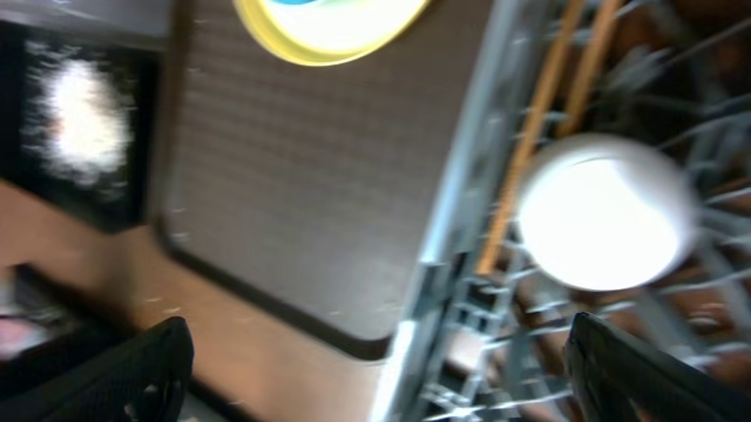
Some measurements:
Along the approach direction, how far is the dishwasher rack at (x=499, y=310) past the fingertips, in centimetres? 13.0 cm
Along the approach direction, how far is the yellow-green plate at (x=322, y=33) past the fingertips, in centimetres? 24.6 cm
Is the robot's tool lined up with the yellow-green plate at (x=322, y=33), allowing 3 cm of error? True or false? False
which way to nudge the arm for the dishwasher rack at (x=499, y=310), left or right Right
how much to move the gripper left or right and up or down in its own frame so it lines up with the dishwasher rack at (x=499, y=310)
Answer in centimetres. 8.4 cm right, 9.4 cm down
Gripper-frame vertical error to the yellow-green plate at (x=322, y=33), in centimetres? 7.3 cm up
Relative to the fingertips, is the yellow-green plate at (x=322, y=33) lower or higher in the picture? Higher
